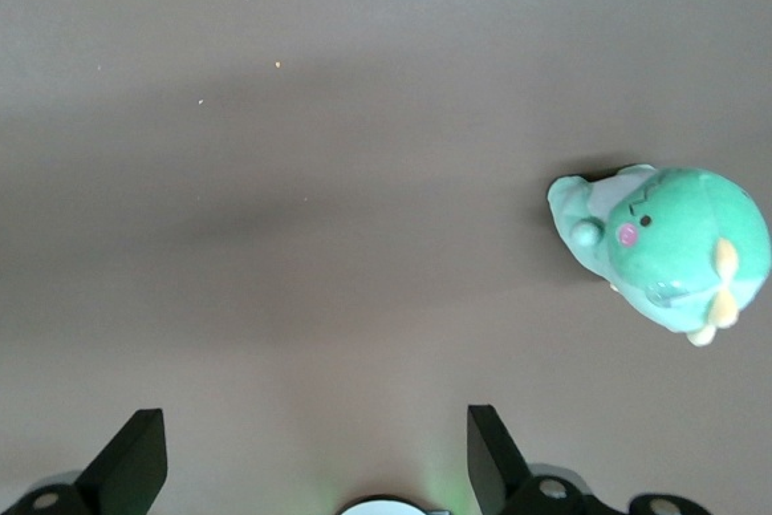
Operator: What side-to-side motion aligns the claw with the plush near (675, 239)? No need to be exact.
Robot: 0.24 m to the right
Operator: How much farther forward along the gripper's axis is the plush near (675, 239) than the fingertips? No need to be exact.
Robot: 0.19 m
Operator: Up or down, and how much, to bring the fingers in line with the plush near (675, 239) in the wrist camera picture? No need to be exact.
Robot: 0.03 m up
